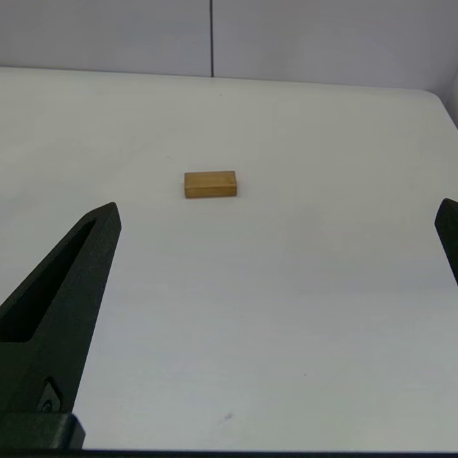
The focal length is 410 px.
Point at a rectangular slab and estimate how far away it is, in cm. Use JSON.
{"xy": [211, 184], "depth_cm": 45.0}
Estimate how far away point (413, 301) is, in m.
0.357
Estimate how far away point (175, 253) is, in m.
0.395
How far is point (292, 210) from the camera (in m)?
0.442
